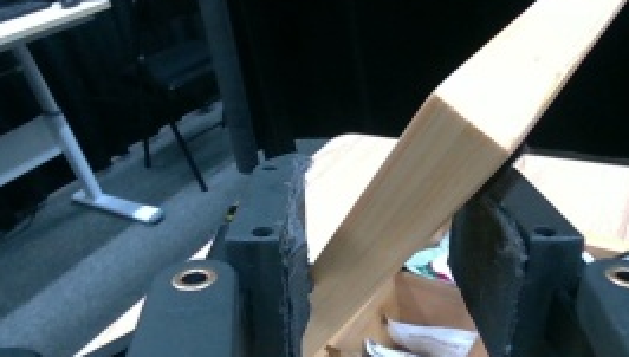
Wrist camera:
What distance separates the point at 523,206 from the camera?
8.4 centimetres
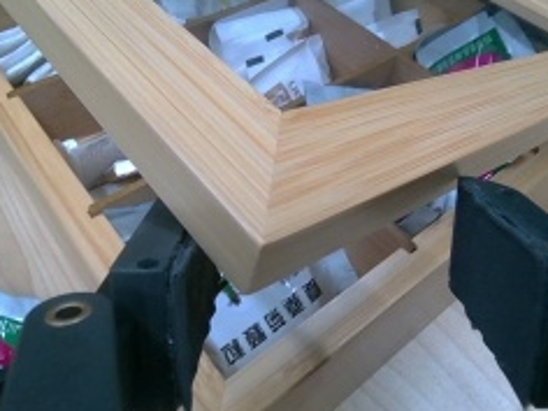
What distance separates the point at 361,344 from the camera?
15.2 centimetres
